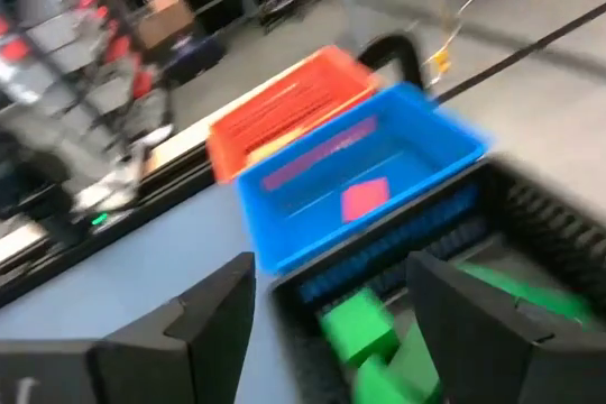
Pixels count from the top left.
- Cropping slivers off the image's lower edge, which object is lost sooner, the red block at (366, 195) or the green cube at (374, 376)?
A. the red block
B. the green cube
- B
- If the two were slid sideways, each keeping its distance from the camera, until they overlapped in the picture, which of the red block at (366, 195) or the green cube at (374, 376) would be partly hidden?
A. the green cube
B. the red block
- B
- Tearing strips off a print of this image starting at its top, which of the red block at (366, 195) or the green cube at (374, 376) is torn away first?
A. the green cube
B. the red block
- B
